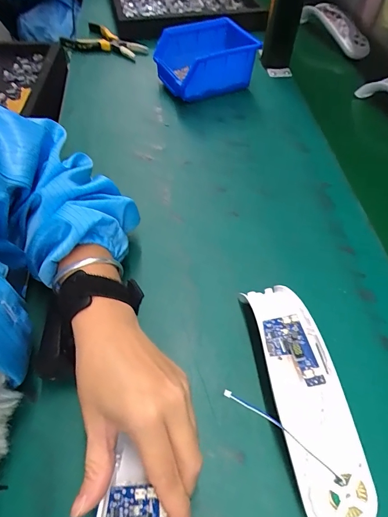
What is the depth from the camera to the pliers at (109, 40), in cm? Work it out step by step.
Opposite edges: (61, 37), (148, 53)
Physical size parallel to the image plane ≈ 15.8 cm
Size in the image = √((148 - 61)² + (53 - 37)²) = 88 px
Focal length ≈ 360 px
Depth = focal length · physical size / size in the image = 360 · 15.8 / 88 = 64.6 cm
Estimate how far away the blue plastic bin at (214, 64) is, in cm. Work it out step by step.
Opposite edges: (155, 47), (261, 47)
Physical size parallel to the image plane ≈ 16.8 cm
Size in the image = 261 - 155 = 106 px
Depth = focal length · physical size / size in the image = 360 · 16.8 / 106 = 57.1 cm
